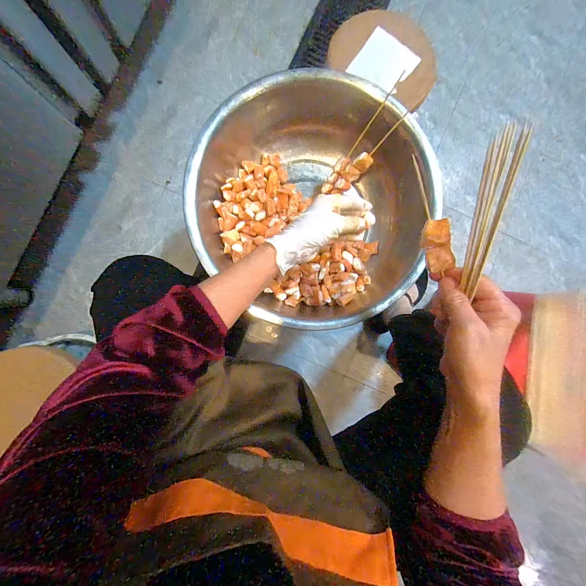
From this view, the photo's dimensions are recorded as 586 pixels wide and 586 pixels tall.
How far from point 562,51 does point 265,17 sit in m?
1.004

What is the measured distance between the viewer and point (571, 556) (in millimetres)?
836

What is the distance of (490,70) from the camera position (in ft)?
2.742

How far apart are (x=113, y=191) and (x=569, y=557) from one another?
1.779 metres

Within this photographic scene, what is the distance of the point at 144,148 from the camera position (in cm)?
71.5

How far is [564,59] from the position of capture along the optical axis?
887mm

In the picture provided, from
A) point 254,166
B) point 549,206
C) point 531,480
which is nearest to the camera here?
point 254,166

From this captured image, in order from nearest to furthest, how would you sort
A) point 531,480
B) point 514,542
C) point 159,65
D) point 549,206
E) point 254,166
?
point 514,542 → point 254,166 → point 159,65 → point 549,206 → point 531,480

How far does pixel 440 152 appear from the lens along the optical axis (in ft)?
2.656

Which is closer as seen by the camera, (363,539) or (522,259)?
(363,539)

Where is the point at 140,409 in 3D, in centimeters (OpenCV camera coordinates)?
(-15.9, 12.2, 27.1)

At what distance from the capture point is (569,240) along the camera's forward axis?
2.700 feet

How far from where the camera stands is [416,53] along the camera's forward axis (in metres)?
0.610

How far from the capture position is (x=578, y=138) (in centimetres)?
84.4

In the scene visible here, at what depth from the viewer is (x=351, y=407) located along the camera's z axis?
727 mm

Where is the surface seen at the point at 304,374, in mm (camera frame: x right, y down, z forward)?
(32, 230, 736)

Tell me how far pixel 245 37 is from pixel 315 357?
37.36 inches

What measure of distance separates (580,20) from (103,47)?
1.501 metres

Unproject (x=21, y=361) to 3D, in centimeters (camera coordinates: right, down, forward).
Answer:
(-49.7, 12.6, 47.6)

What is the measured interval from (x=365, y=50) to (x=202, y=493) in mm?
863

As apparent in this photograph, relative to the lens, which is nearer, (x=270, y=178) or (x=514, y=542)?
(x=514, y=542)

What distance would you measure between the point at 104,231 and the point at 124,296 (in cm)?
53.8
